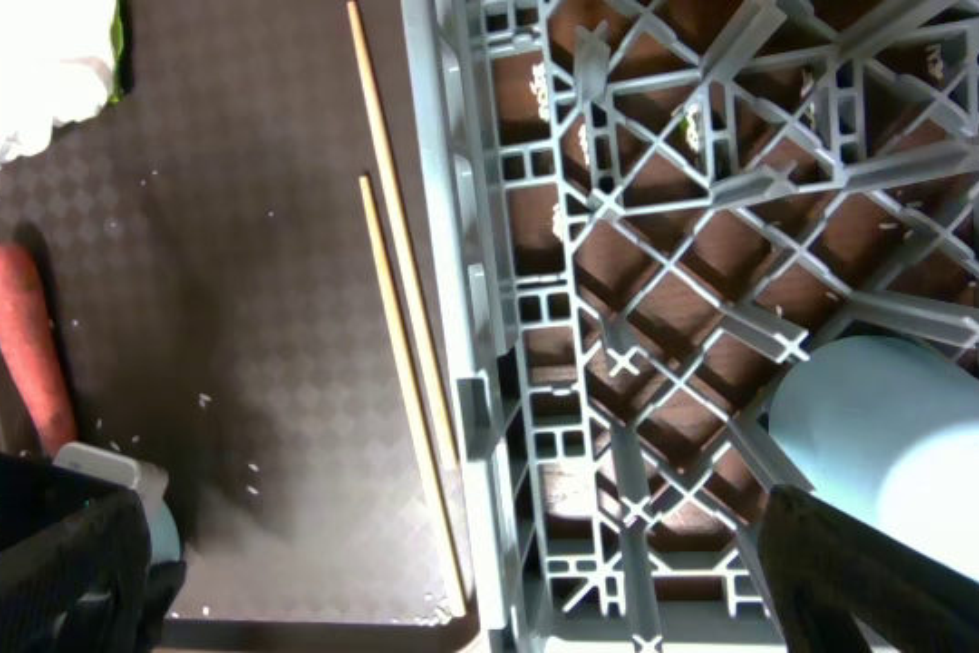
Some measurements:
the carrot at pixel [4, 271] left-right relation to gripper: Left.
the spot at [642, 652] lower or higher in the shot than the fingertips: Lower.
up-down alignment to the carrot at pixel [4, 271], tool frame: 4 cm down.
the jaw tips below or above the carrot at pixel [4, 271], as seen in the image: Below.
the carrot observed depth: 33 cm.
